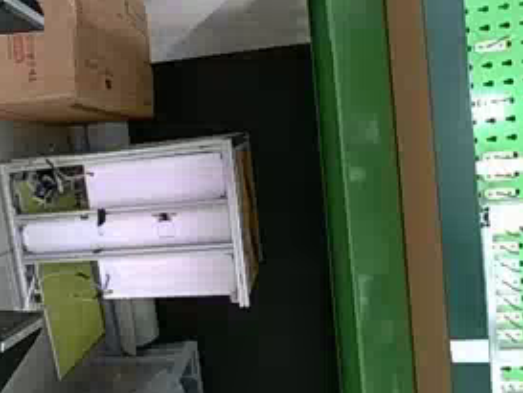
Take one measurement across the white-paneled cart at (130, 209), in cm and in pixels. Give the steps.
Actual size ≈ 33.3 cm
Endpoints: (123, 149), (140, 296)
Size in pixels = √((140 − 123)² + (296 − 149)²) = 148 px
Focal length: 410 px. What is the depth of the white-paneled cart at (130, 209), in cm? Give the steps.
Depth = focal length × actual size / size in pixels = 410 × 33.3 / 148 = 92.2 cm
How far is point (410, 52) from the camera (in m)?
0.360
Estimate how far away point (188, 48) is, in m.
1.350
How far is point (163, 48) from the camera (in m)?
1.364
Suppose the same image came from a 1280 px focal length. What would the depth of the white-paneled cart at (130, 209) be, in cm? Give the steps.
Depth = focal length × actual size / size in pixels = 1280 × 33.3 / 148 = 288.0 cm
